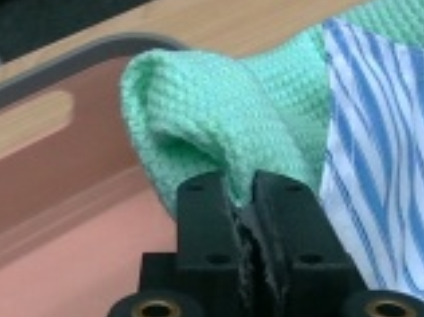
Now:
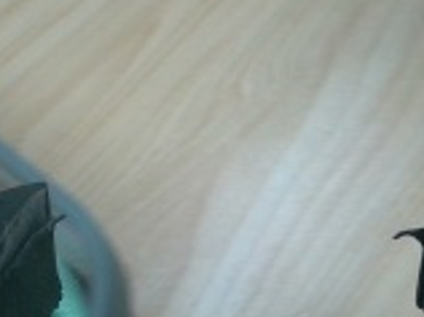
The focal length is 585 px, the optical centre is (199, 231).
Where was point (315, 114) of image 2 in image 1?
out of view
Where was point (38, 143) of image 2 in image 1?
hidden
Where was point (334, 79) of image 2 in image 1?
out of view
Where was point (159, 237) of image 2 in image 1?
out of view
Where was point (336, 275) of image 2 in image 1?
out of view
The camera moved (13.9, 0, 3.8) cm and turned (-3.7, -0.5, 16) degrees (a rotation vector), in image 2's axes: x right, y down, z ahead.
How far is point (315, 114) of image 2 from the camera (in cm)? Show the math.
In image 1: out of view, so can't triangulate
Depth by eye ≈ 25.6 cm
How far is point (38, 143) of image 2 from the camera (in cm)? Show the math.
In image 1: hidden, so can't triangulate
Depth by eye ≈ 28.9 cm
